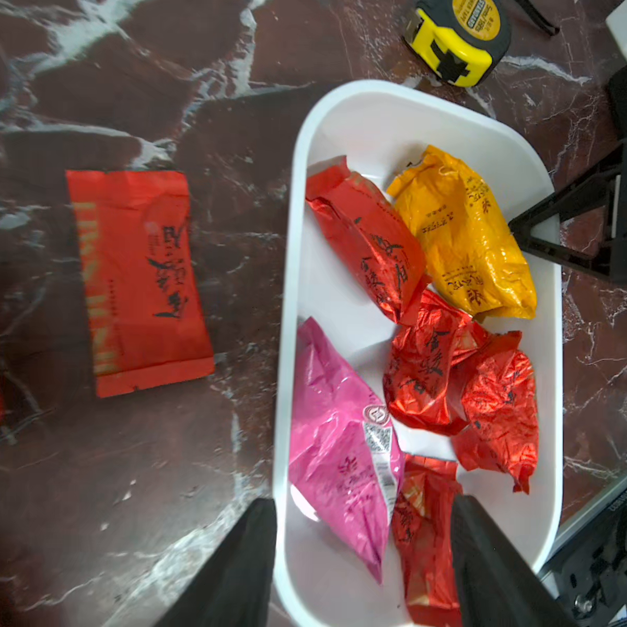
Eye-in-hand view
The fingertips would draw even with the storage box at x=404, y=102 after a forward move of six inches.
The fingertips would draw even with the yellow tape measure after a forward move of ten inches.
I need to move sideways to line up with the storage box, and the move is one inch to the right.
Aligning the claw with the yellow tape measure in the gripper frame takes three inches to the right and five inches up.
